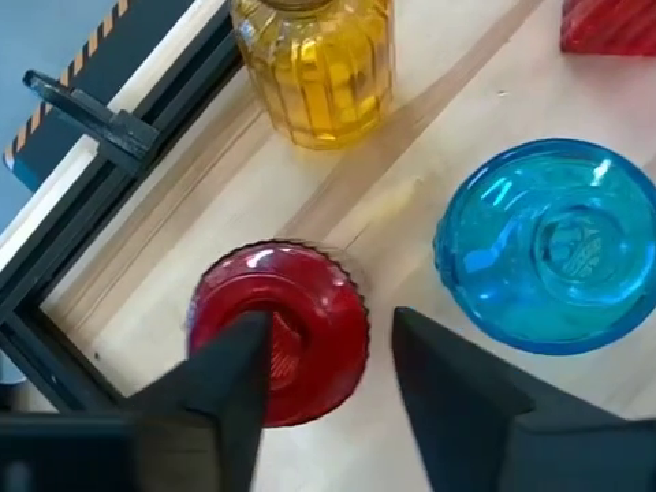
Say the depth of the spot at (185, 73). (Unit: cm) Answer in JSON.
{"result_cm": 20.7}
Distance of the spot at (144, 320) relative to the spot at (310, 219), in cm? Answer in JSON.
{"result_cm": 10.2}
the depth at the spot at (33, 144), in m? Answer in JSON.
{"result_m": 0.211}
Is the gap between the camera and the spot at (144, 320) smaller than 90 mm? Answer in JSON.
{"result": false}
